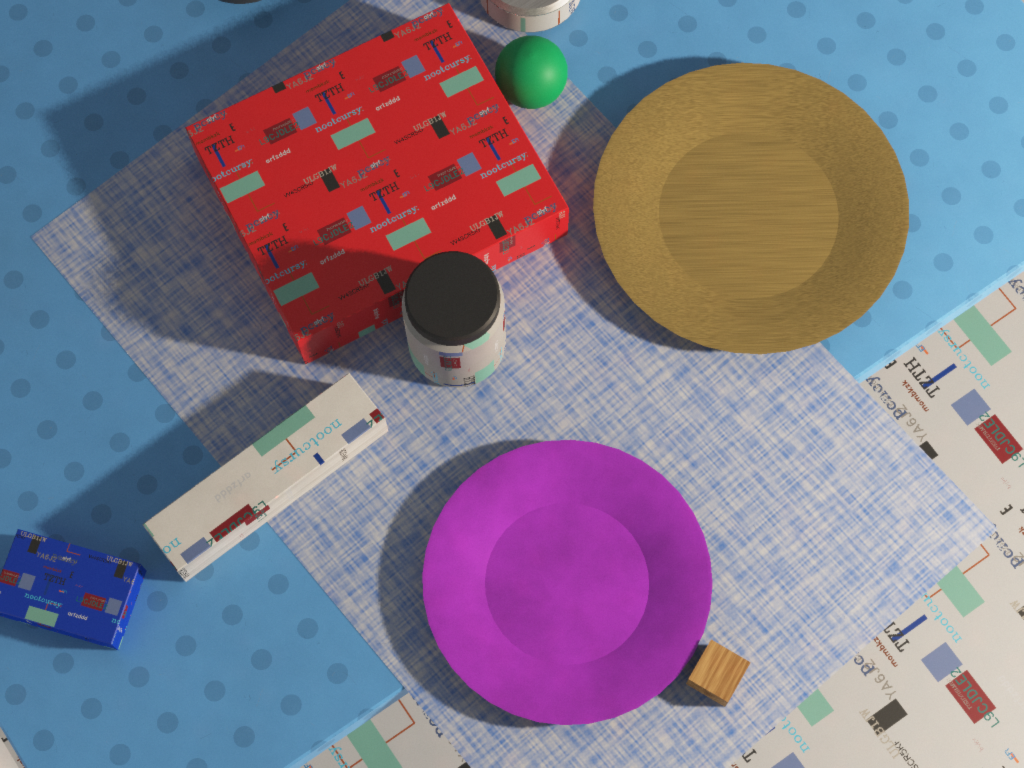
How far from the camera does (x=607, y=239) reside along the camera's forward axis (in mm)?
1438

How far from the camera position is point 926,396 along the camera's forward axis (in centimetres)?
211.1

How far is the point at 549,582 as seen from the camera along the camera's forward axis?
1374mm

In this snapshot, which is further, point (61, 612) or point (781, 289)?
point (781, 289)

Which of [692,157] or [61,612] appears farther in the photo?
[692,157]

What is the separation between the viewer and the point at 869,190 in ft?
4.781

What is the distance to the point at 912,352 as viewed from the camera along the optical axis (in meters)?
2.127

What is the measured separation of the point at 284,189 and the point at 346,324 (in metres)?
0.114

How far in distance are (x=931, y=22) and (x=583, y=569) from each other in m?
0.529

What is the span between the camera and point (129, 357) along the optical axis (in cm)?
143.4

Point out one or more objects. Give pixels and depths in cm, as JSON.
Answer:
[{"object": "ball", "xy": [531, 72], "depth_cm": 144.5}, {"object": "box", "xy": [266, 477], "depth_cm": 136.6}]

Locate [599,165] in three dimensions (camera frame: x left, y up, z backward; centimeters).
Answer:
(-6.7, 16.8, -145.6)

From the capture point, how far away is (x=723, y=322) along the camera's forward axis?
142.5 centimetres

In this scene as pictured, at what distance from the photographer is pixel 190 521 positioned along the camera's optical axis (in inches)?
53.41

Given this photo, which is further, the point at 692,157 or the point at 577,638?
the point at 692,157

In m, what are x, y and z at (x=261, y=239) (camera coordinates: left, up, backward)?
(0.186, 0.107, -1.405)

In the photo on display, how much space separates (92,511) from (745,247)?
20.88 inches

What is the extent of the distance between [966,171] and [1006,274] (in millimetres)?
89
